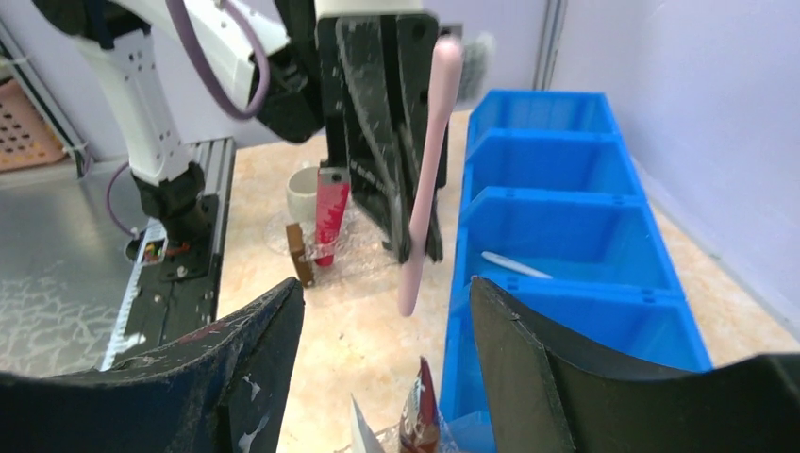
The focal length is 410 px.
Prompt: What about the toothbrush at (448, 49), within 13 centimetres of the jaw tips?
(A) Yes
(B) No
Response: A

